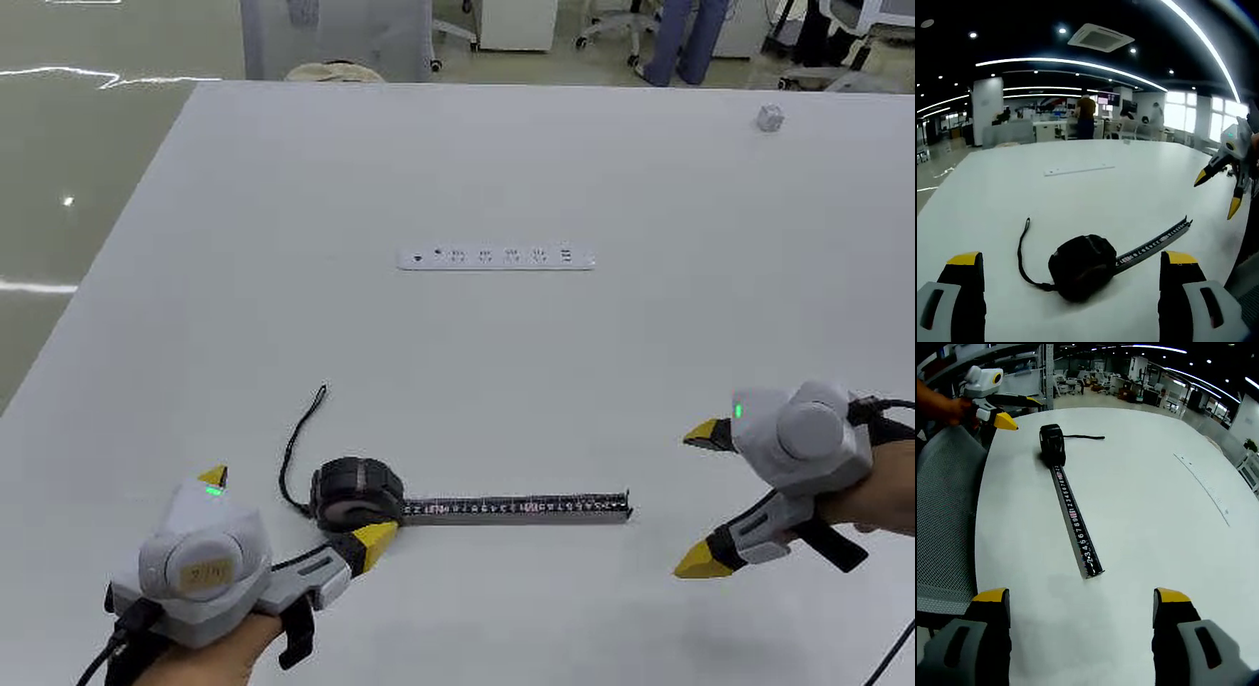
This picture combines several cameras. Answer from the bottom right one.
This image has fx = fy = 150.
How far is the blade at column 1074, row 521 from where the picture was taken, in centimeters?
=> 23.7 cm.
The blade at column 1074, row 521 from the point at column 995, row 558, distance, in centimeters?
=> 14.4 cm.
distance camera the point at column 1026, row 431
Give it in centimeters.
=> 42.4 cm.
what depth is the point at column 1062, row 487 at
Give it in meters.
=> 0.278 m.
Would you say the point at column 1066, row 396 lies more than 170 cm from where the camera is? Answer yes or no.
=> Yes.
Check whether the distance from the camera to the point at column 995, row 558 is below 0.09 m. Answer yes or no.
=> No.
